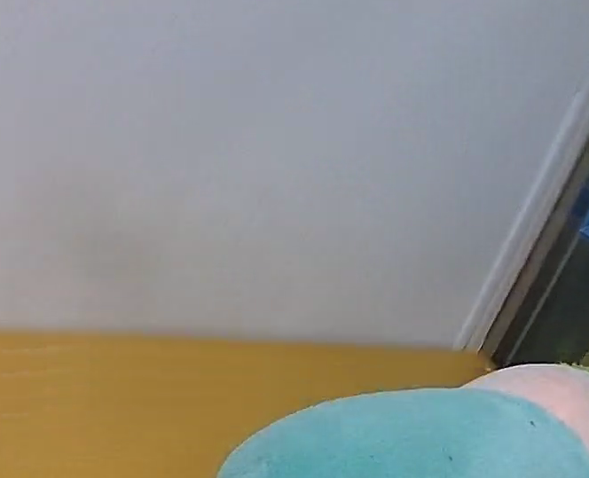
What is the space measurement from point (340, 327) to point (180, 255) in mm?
319

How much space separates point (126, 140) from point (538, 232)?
2.436ft

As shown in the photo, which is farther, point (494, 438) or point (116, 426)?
point (116, 426)

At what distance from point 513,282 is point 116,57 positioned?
807 mm

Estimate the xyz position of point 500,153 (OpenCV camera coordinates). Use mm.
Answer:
(343, -157, 885)

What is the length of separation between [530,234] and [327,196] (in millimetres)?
418

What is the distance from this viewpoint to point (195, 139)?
732 mm

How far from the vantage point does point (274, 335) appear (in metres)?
0.911

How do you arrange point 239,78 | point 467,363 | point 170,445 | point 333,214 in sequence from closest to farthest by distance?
point 170,445 → point 239,78 → point 333,214 → point 467,363

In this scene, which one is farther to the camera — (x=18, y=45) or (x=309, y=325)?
(x=309, y=325)

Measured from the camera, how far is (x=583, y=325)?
3.016 ft

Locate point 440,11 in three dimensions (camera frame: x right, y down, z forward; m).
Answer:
(0.195, -0.346, 0.744)

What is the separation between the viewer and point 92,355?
27.77 inches

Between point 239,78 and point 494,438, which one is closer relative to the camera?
point 494,438

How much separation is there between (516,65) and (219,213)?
1.717ft

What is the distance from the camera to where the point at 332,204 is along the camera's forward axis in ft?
2.751

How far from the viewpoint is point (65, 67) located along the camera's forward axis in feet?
2.081

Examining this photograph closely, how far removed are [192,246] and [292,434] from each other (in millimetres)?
692

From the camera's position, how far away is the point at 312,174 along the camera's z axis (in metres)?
0.808

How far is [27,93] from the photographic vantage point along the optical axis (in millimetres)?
632

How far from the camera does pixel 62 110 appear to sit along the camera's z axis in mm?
657

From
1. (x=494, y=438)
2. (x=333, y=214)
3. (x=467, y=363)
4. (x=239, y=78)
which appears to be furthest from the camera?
(x=467, y=363)

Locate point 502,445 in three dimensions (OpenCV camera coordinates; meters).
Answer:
(0.047, 0.047, 0.112)
